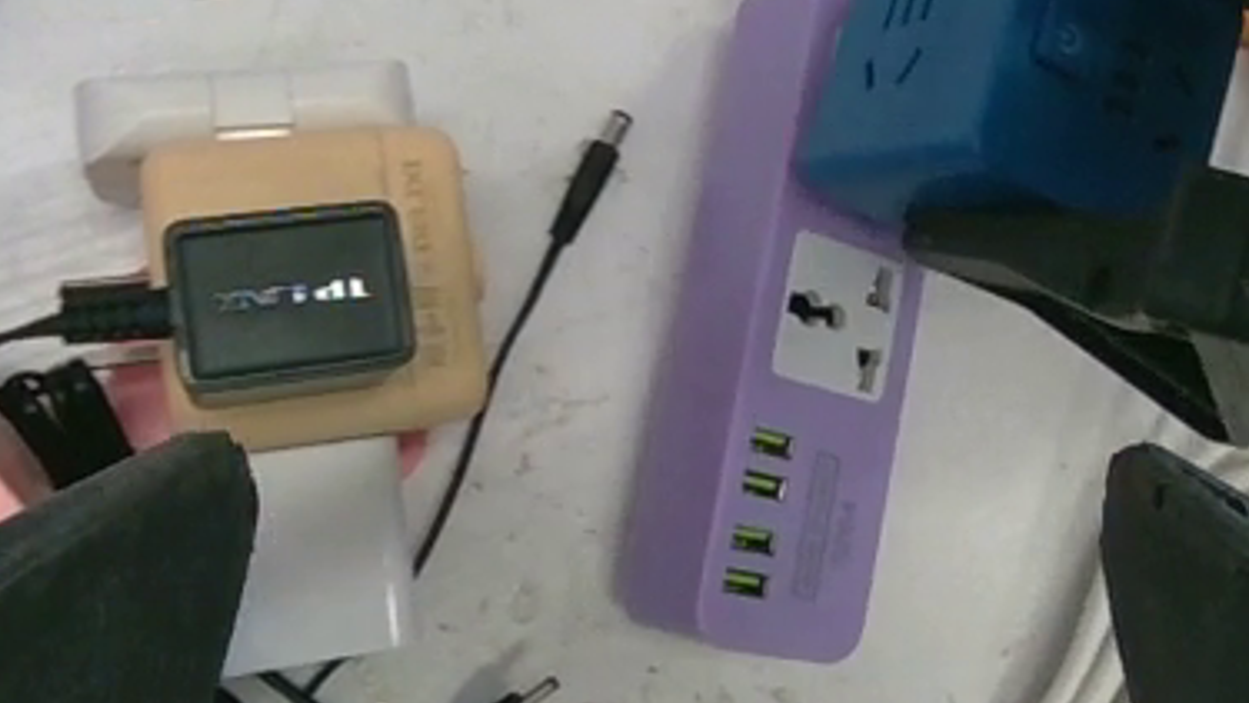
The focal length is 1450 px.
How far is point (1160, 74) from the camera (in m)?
0.278
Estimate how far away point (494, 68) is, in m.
0.353
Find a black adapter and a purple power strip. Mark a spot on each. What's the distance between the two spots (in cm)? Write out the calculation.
Black adapter: at (291, 304), depth ≈ 21.3 cm
Purple power strip: at (764, 471), depth ≈ 32.7 cm
Offset in the image plane ≈ 8.2 cm
Depth offset = 32.7 - 21.3 = 11.4 cm
Straight-line distance = √(offset in the image plane² + depth offset²) = √(8.2² + 11.4²) = 14.0 cm
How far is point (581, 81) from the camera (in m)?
0.360
